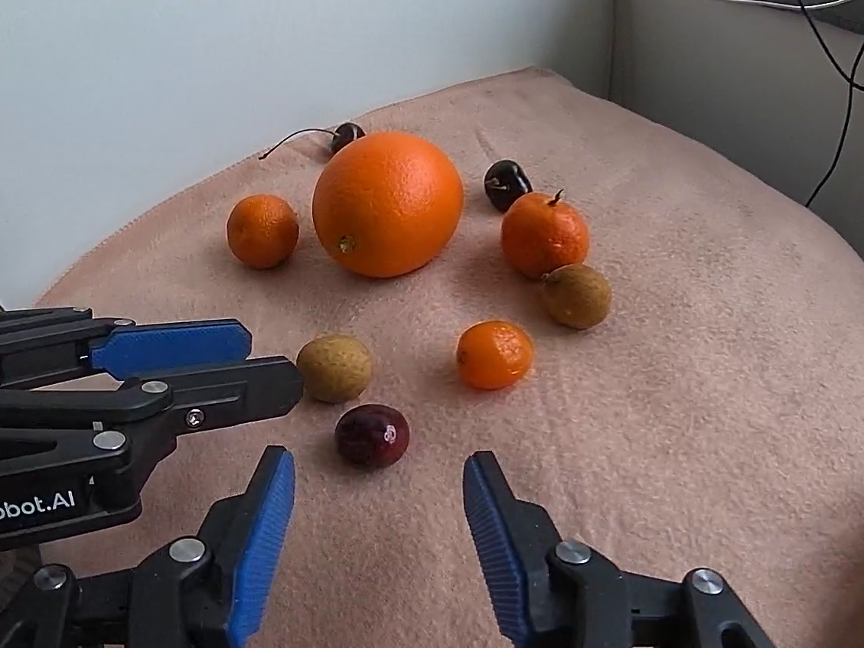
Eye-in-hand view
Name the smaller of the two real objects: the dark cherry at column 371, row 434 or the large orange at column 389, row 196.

The dark cherry

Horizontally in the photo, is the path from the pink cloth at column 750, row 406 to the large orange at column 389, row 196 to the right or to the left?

Left

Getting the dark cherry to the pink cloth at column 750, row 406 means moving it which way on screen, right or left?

Right

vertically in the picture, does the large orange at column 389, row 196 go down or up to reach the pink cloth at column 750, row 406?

Down

